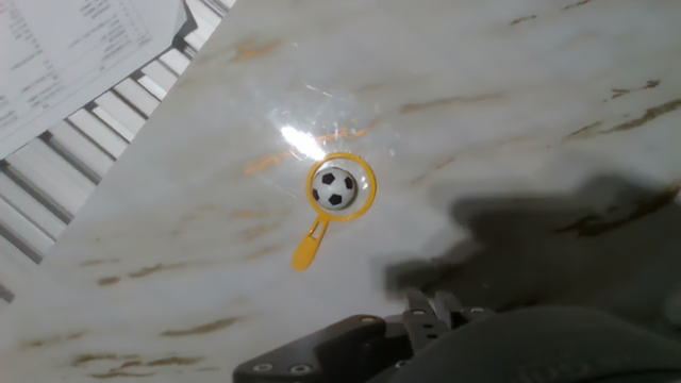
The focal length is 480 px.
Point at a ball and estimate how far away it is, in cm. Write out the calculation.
Location: (337, 187)
Endpoints: (314, 174), (352, 202)
Apparent size = sqrt((352 - 314)^2 + (202 - 174)^2) = 47 px
Physical size ≈ 3.8 cm
Depth = focal length * physical size / apparent size = 480 * 3.8 / 47 = 38.8 cm
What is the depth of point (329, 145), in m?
0.414
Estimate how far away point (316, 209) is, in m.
0.415
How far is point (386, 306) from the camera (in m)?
0.418
